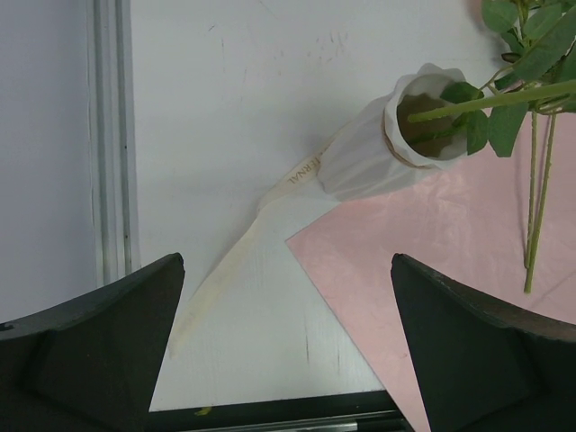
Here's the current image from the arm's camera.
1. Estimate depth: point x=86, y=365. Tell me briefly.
From the lens, point x=86, y=365 is about 8.0 cm away.
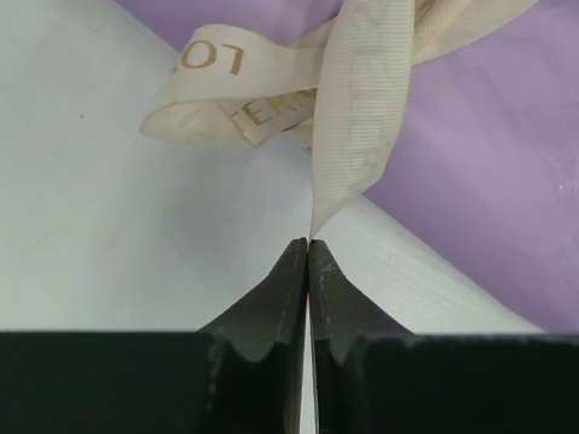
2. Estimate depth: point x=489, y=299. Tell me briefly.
From the lens, point x=489, y=299 is about 22.8 cm away.
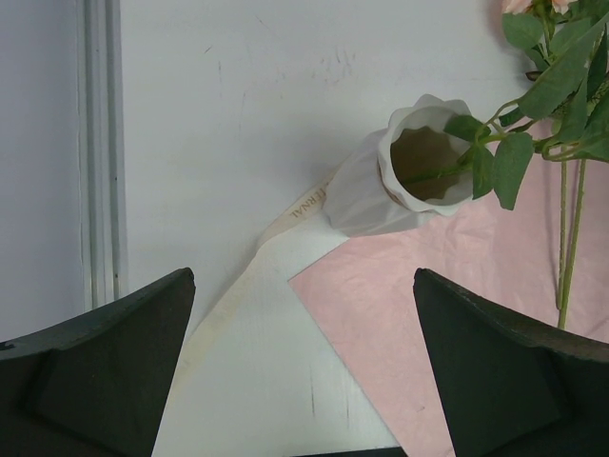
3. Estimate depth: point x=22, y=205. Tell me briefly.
From the lens, point x=22, y=205 is about 38.5 cm away.
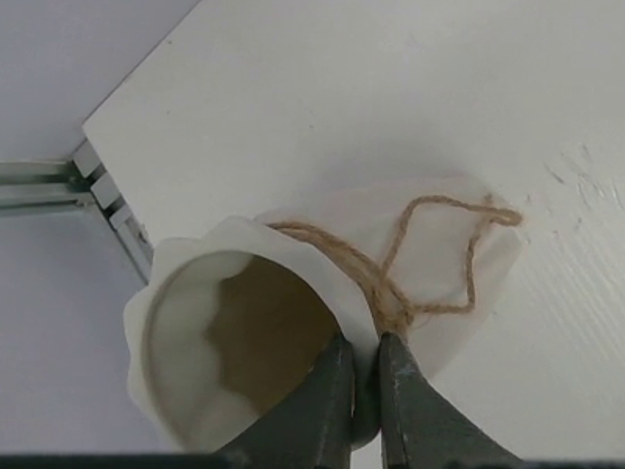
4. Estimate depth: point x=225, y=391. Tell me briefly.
From the lens, point x=225, y=391 is about 17.6 cm away.
